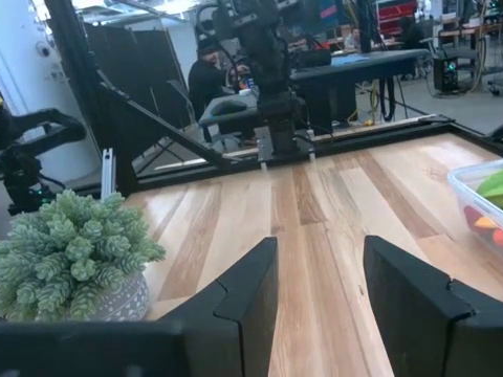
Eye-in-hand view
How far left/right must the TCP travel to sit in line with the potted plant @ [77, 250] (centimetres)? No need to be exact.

19 to the left

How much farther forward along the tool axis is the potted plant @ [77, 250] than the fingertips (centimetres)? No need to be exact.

15

